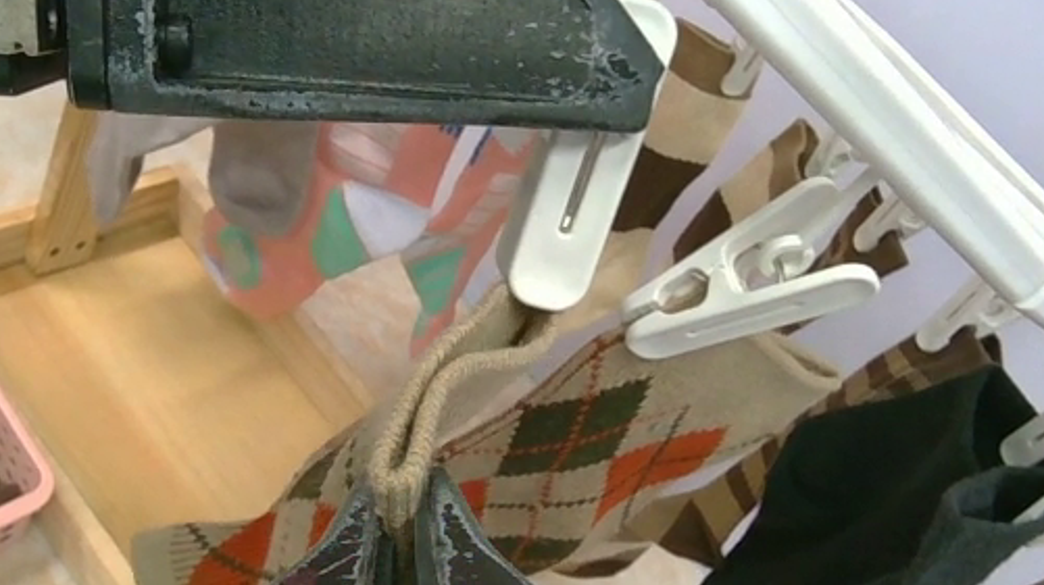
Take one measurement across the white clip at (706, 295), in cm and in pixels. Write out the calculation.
Actual size ≈ 4.1 cm
Endpoints: (627, 329), (815, 249)
Size in pixels = √((815 - 627)² + (329 - 249)²) = 204 px
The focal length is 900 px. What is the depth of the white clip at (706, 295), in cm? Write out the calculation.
Distance = focal length · actual size / size in pixels = 900 · 4.1 / 204 = 18.1 cm
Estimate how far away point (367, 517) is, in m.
0.117
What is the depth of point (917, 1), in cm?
57.5
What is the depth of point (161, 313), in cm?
69.0
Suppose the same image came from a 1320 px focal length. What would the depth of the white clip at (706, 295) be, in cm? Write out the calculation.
Distance = focal length · actual size / size in pixels = 1320 · 4.1 / 204 = 26.5 cm
